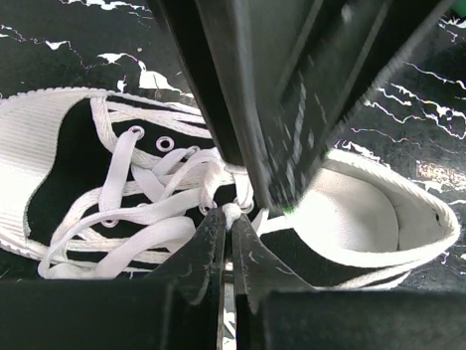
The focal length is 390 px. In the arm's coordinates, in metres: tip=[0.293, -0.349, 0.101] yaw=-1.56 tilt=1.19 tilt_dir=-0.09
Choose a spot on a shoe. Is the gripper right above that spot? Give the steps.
Shoe: pixel (67, 173)
Where the gripper would land: (232, 221)
Offset right in the image: about -0.070 m
Offset up in the image: about 0.027 m
Image right, in the arm's axes = (cos(yaw), sin(yaw)) = (cos(-1.56), sin(-1.56)) = (0.011, -1.000)
Image up, in the arm's axes = (-sin(yaw), cos(yaw)) = (1.000, 0.011)
Move = offset right * image right + offset up * image up = -0.070 * (0.011, -1.000) + 0.027 * (1.000, 0.011) = (0.026, 0.070) m
Goal = tip + move = (0.293, -0.349) + (0.026, 0.070) = (0.319, -0.279) m
Length of the move = sqrt(0.026^2 + 0.070^2) = 0.075 m
Lined up (within 0.02 m)? 0.075 >= 0.02, so no
